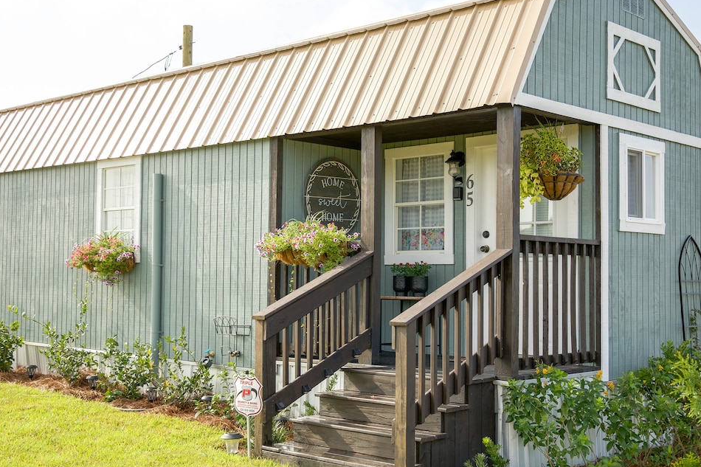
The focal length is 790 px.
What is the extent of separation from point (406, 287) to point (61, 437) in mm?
3404

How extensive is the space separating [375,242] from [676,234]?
3208 millimetres

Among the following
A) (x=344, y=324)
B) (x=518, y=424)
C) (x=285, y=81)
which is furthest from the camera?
(x=285, y=81)

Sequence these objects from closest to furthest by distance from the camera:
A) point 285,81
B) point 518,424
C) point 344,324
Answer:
point 518,424 < point 344,324 < point 285,81

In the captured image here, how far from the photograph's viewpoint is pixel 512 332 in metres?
5.82

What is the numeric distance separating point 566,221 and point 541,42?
5.62 ft

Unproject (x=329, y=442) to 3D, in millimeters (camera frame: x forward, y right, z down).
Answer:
(5956, -159, 1581)

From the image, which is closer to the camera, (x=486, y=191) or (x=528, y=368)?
(x=528, y=368)

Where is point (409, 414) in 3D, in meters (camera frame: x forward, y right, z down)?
(5.12, 0.39, 1.18)

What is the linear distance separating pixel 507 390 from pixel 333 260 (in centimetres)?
185

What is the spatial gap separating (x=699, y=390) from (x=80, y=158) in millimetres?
7360

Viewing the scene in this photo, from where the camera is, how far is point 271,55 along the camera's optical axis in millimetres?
8189

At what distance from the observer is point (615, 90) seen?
22.9 feet

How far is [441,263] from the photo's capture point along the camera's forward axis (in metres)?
7.78

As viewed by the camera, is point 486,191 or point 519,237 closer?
point 519,237

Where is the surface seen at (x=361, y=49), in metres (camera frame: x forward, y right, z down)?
(7.25, 0.11, -1.70)

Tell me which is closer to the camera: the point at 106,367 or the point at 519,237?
the point at 519,237

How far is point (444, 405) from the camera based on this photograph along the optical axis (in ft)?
18.1

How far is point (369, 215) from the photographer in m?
6.70

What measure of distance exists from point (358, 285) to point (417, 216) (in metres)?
1.54

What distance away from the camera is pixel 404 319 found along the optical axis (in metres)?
5.14

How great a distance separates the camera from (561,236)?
7.13 metres

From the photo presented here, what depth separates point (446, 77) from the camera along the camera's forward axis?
20.6 ft
